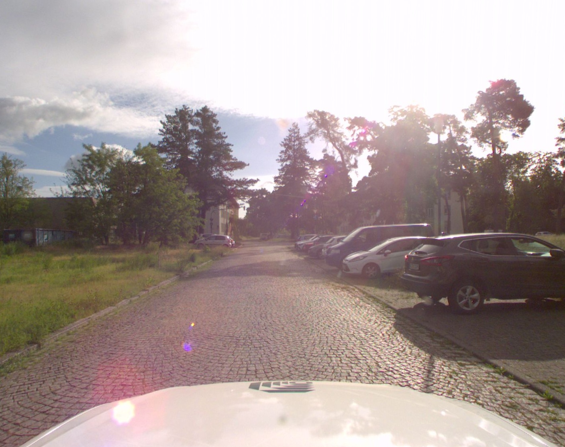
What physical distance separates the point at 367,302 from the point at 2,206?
239 feet

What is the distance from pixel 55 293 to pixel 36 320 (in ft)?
12.6

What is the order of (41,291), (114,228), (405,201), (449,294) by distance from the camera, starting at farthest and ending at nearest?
1. (405,201)
2. (114,228)
3. (41,291)
4. (449,294)

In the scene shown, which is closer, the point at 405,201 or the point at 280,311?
the point at 280,311

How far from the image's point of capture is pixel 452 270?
770 cm

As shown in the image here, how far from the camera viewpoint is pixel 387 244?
14344mm

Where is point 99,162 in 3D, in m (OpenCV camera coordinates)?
(-17.37, -5.68, 36.82)

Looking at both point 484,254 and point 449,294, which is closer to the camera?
point 449,294

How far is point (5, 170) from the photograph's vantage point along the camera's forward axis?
58759 millimetres

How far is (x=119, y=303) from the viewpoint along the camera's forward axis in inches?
349

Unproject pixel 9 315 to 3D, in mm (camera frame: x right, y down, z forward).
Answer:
(-4493, 1500, 6291)

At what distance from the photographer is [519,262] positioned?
7.78 meters

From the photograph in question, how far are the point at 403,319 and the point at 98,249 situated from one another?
32195 mm

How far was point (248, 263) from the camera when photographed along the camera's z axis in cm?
2003

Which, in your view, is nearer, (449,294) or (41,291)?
(449,294)

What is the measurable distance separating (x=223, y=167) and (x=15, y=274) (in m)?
47.4

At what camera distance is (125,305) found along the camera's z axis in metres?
8.97

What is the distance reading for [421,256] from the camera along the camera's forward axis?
8.09 meters

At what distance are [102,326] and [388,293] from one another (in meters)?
7.21

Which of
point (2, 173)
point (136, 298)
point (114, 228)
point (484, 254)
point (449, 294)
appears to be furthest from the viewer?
point (2, 173)

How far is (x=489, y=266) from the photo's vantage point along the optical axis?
7.74 meters

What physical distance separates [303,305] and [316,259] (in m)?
16.6

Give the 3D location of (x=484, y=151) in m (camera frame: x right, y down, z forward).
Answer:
(32.78, -11.54, 64.46)
